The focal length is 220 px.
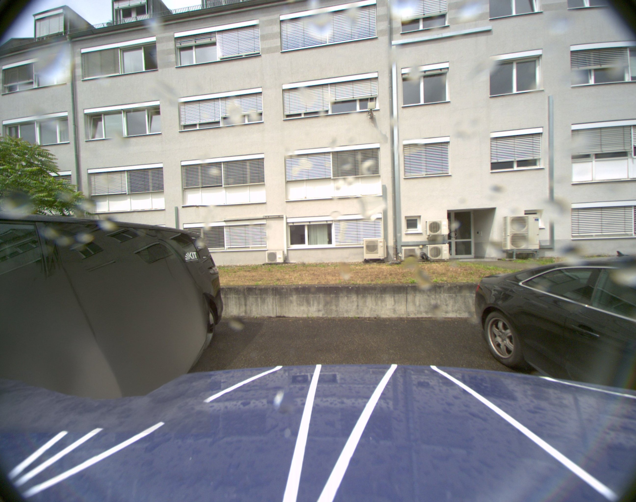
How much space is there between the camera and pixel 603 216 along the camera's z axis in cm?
872

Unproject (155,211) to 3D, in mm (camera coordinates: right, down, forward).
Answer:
(-8174, -2092, 11177)

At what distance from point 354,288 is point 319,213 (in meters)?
5.70

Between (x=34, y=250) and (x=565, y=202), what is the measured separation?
45.8 ft

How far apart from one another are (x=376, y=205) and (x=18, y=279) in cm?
957

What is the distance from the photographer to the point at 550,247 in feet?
29.1

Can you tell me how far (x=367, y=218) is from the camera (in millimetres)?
9780

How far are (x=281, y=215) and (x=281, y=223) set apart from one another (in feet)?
1.23

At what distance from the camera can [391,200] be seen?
962 centimetres

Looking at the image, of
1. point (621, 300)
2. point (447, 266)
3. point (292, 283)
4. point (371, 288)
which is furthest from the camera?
point (447, 266)

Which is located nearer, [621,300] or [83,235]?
[621,300]

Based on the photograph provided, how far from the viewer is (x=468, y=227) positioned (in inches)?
455

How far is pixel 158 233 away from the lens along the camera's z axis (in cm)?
1121

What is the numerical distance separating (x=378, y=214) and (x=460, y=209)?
10.8 feet

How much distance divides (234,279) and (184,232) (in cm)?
580

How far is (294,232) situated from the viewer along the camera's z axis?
541 inches

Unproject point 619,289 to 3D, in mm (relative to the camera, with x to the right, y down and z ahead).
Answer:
(2295, 273, 1707)

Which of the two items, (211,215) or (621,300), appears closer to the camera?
(621,300)

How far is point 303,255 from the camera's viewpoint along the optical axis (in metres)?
10.2

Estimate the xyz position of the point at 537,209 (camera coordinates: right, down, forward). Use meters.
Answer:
(8.67, -1.76, 8.88)

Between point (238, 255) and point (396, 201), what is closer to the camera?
point (396, 201)

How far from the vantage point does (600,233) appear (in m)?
8.73

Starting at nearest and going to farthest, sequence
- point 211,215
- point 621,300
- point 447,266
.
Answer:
point 621,300, point 447,266, point 211,215
